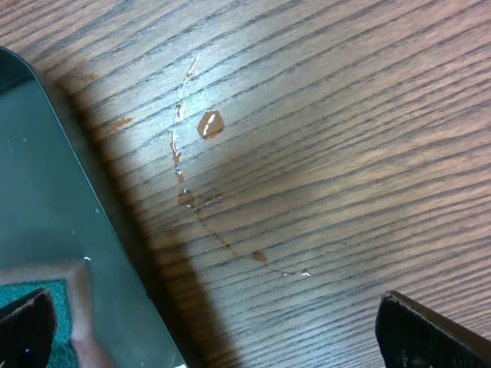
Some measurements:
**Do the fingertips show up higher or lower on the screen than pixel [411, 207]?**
In the image, the fingertips appear lower than pixel [411, 207].

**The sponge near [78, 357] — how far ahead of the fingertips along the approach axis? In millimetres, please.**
Approximately 61 millimetres.

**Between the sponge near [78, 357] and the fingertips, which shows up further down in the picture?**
In the picture, the sponge near [78, 357] appears further down.

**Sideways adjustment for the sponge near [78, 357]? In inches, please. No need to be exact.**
3 inches to the left, roughly.

